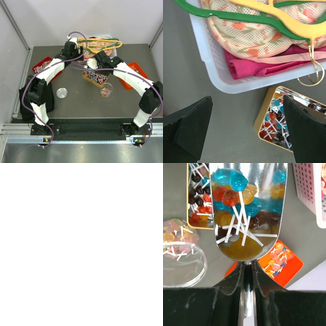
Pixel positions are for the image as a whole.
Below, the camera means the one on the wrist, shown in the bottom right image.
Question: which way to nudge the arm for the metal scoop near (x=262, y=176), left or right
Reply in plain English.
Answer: From what I can see, right.

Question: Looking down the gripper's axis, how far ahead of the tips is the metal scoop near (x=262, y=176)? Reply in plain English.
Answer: Roughly 1.4 inches ahead of the tips.

